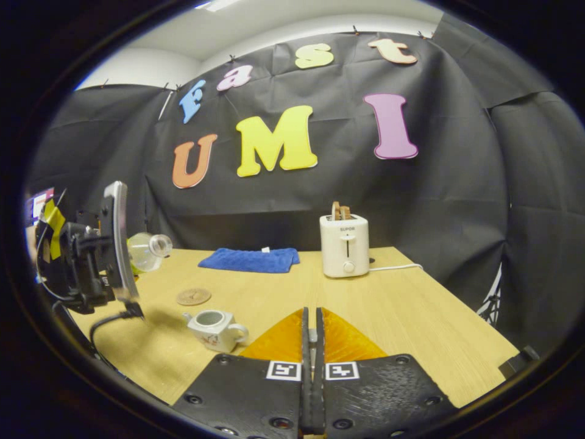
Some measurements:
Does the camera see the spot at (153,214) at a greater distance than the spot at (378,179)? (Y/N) Y
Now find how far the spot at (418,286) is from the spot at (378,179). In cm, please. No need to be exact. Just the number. 43
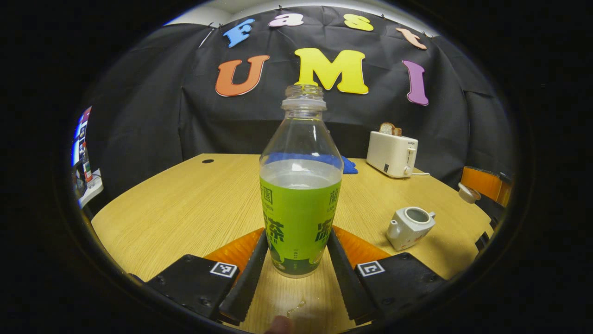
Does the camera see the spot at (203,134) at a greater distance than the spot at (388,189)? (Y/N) Y
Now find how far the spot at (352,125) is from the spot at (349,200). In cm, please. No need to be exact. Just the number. 42
